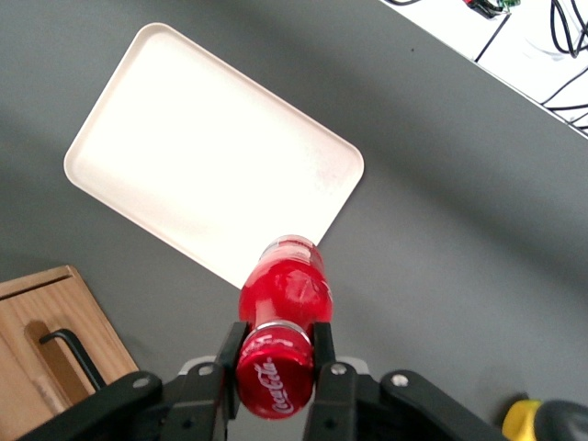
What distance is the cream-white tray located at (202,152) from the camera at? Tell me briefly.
Looking through the camera, the cream-white tray located at (202,152) is about 52.0 centimeters away.
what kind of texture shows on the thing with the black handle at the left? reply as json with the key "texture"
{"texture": "wood grain"}
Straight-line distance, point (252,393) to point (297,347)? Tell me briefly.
Point (252,393) and point (297,347) are 2.1 centimeters apart.
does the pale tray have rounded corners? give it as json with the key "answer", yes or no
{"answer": "yes"}
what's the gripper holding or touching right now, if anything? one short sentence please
the gripper is holding a red coca-cola bottle.
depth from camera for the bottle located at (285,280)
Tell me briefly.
The bottle located at (285,280) has a depth from the camera of 16.6 centimeters.
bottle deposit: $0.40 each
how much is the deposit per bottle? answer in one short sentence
the deposit is $0.40 per bottle.
